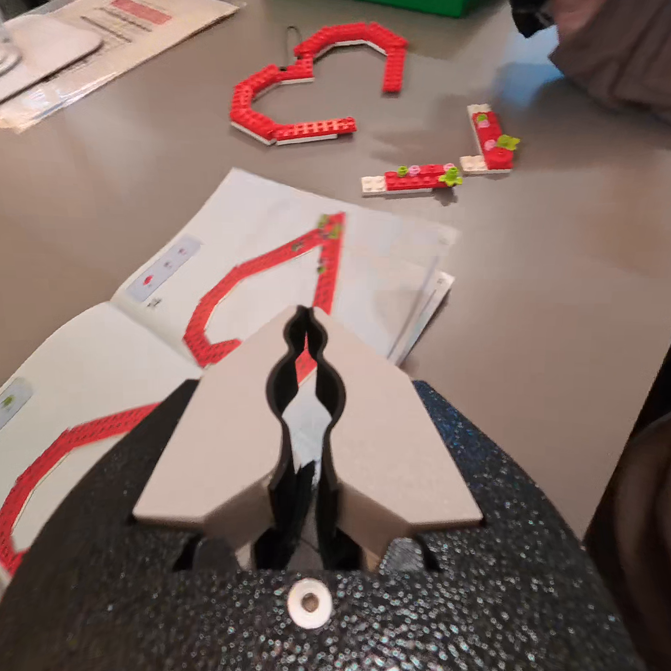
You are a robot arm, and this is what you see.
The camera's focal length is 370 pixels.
Is the spot at pixel x=188, y=497 less than 100 mm away from where the picture was taken? Reply YES or NO.
Answer:
YES
I want to know how far the open instruction booklet at pixel x=133, y=336 is from the spot at pixel x=546, y=368. Give it in mm.
Answer:
230
Let me know the depth of the open instruction booklet at pixel x=133, y=336. Give it in mm.
Answer:
210
Which one's further back, the spot at pixel x=415, y=669 or the spot at pixel x=546, y=368?
Answer:
spot at pixel x=546, y=368
Would you say the spot at pixel x=5, y=317 or the spot at pixel x=392, y=165 is farther from the camera?
Answer:
spot at pixel x=392, y=165
Tell me the distance from the viewpoint to the spot at pixel x=403, y=241. Give it in mm.
Answer:
248
From the camera, how far is the spot at pixel x=463, y=178, in mm?
Answer:
279
